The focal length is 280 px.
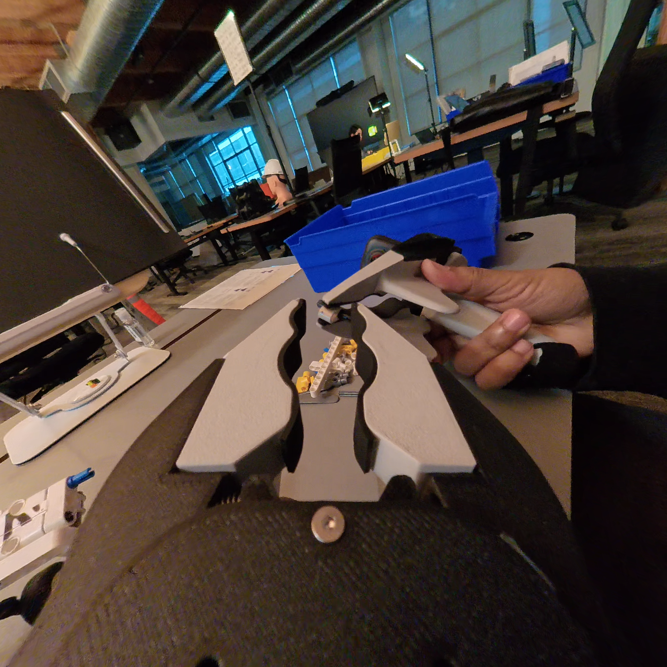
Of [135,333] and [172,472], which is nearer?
[172,472]

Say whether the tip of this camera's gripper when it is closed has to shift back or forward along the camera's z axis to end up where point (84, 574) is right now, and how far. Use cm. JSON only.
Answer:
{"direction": "back", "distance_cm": 10.6}

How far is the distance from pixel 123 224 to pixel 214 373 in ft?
1.557

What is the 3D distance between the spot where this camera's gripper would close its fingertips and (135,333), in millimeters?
553

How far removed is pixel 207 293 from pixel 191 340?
297 millimetres

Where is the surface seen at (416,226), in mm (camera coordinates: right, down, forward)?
(103, -134, 349)

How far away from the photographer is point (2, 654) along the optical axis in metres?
0.174

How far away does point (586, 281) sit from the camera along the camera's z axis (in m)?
0.175

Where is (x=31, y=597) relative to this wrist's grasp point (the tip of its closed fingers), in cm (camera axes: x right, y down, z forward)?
(-18.1, 17.3, 1.5)

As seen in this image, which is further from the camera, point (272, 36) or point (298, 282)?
point (272, 36)

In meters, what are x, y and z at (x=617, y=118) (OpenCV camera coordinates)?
(1.348, -1.020, 1.327)

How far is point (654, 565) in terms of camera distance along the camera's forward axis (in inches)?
4.74

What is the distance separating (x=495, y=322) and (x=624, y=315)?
72 millimetres

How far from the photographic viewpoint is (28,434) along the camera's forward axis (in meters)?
0.408

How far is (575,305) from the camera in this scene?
175 mm

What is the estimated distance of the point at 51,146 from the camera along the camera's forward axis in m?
0.399

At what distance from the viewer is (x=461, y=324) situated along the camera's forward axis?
19.6 centimetres

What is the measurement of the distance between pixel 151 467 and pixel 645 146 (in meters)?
2.546

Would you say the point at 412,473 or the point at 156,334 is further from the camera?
the point at 156,334

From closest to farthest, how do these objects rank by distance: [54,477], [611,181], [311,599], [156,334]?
1. [311,599]
2. [54,477]
3. [156,334]
4. [611,181]

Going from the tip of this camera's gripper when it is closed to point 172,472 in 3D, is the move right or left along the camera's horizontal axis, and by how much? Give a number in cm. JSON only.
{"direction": "left", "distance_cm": 3.6}

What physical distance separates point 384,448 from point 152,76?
23.462 feet

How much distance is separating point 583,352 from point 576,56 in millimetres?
6632

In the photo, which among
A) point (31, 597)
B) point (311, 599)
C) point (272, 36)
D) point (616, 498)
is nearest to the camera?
point (311, 599)

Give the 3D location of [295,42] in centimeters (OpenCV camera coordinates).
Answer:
(-62.0, -478.8, 460.5)

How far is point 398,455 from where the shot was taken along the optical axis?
0.218 ft

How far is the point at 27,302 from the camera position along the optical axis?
1.130 feet
